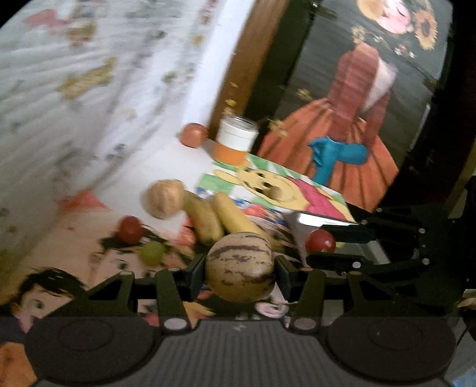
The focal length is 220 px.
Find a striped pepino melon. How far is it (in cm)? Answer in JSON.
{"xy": [238, 263], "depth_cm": 12.5}
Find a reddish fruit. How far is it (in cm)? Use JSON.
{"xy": [319, 241], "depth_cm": 19.5}
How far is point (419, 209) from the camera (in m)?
0.18
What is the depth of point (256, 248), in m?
0.13
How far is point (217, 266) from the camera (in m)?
0.13
